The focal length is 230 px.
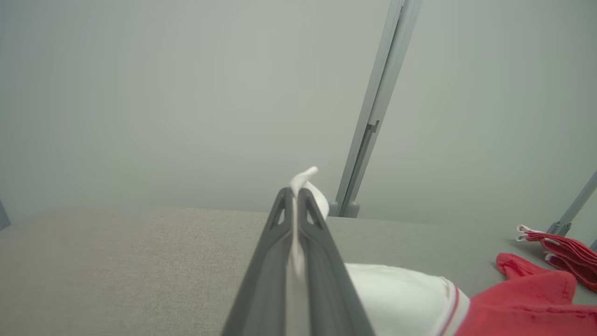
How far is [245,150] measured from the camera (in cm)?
60.0

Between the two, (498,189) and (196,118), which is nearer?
(196,118)

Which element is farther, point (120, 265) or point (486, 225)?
point (486, 225)

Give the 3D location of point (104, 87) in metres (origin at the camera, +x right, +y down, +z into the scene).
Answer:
(-0.424, -0.166, 0.490)

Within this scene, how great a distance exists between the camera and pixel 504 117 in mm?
670

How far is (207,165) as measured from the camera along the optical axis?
0.603 metres

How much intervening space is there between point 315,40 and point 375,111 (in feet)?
0.796

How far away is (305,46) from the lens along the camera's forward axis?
52.0 centimetres

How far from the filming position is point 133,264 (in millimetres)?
243

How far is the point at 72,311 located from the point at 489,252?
553 millimetres

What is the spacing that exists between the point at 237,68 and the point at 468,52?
1.927 feet

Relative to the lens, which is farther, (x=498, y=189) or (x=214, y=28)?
(x=498, y=189)

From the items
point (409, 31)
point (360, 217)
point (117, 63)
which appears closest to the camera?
point (117, 63)

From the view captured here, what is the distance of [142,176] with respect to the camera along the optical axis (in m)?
0.589

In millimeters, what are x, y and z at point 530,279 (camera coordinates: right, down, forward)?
(282, 141, 263)

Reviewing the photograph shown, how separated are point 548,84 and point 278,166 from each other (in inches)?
32.88

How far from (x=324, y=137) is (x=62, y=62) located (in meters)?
0.607

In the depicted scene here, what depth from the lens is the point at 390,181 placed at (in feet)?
2.364

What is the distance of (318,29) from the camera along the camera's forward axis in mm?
509

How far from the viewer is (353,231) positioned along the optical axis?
37.1cm

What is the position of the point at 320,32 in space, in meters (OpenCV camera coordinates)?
(0.051, -0.292, 0.512)

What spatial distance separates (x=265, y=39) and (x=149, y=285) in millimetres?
486

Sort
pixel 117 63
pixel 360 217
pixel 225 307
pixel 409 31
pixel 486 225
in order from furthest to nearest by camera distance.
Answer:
pixel 486 225 > pixel 360 217 > pixel 409 31 > pixel 117 63 > pixel 225 307
